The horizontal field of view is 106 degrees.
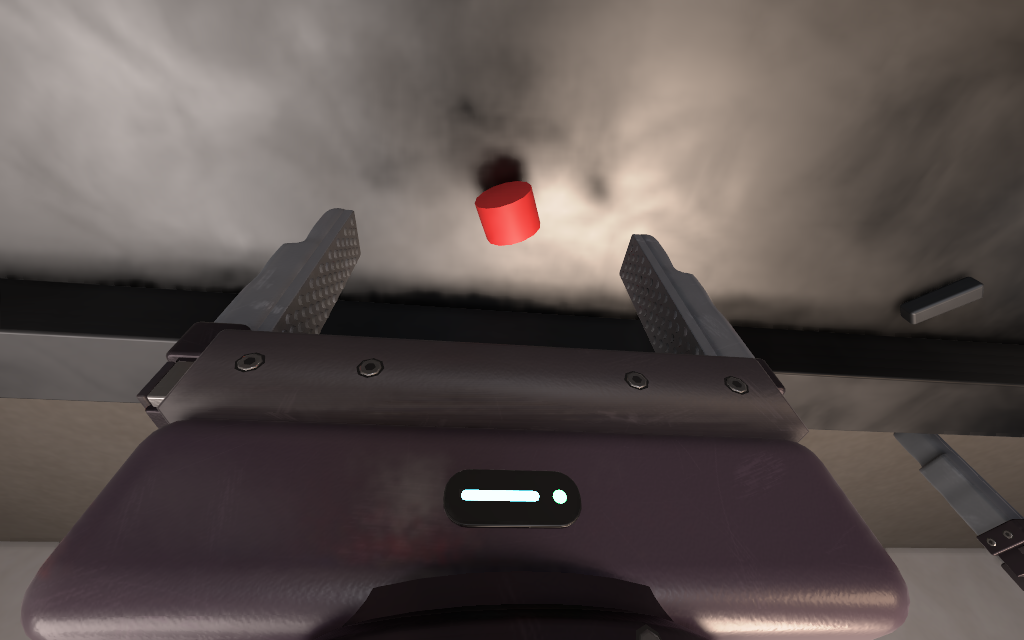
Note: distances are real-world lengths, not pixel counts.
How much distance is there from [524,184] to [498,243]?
0.03 metres

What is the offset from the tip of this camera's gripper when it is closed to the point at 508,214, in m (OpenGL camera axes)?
(0.005, 0.013, -0.002)

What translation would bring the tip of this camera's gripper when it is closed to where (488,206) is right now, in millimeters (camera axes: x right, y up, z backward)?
(-3, 16, -3)

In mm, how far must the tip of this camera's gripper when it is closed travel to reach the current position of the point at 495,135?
48

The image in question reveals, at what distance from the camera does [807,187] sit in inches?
7.33

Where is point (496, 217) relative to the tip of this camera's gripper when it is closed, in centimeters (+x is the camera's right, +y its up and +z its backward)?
(0.0, 1.2, -0.3)

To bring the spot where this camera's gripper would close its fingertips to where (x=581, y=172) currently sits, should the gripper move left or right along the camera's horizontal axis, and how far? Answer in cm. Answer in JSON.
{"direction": "right", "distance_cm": 3.9}

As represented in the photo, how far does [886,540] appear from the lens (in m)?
2.73

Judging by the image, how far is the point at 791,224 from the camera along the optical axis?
0.20 meters

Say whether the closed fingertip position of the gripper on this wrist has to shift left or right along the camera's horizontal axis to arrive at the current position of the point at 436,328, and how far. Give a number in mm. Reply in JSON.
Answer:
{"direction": "left", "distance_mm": 34}

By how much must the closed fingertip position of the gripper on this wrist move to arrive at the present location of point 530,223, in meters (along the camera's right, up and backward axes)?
(0.015, 0.011, -0.008)

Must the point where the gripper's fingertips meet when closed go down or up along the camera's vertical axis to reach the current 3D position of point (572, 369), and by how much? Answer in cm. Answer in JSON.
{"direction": "down", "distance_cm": 4.1}

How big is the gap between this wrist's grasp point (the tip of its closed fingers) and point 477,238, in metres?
0.04

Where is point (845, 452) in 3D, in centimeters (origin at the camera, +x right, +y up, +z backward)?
(169.7, -67.4, -196.9)

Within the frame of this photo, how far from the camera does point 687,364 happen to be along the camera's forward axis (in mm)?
81

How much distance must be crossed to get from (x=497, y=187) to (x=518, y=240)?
0.03m

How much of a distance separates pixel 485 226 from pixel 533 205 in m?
0.02

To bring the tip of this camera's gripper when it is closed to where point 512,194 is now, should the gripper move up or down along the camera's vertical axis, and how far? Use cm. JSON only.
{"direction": "up", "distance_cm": 2.2}

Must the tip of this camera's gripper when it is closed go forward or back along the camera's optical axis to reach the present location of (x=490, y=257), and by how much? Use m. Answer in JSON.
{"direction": "forward", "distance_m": 0.044}

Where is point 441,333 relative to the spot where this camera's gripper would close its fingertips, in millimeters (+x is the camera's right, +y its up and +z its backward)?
(-31, -39, -44)
